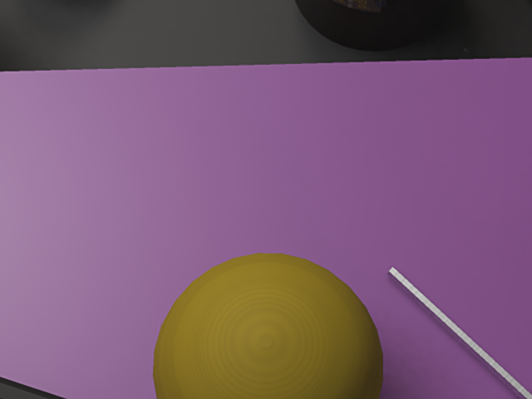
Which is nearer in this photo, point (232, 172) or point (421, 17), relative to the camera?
point (232, 172)

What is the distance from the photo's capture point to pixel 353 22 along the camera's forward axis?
0.628 metres

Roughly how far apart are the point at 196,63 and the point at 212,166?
303mm

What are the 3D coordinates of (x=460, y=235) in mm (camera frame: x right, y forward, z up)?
(54, 350, -10)

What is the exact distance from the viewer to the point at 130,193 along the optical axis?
35.7cm

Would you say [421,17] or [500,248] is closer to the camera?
[500,248]

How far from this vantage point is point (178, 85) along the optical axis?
368 mm

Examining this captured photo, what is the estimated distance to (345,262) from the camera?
0.348 metres

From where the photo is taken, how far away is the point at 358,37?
64.2 cm

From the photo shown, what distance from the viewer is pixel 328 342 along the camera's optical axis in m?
0.287

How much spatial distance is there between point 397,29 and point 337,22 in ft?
0.100

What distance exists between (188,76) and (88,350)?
8.6 centimetres

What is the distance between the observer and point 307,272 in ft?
0.981

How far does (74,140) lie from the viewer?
363 mm

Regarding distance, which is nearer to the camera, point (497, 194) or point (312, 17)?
point (497, 194)

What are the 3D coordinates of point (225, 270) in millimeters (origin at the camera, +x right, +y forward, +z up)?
(-10, 300, -17)

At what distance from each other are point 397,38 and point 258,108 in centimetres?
29.3

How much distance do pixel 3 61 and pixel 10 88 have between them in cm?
29.9

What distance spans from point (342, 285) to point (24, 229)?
0.332ft

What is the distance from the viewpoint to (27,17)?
667mm

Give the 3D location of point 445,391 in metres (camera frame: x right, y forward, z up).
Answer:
(0.048, 0.336, -0.051)
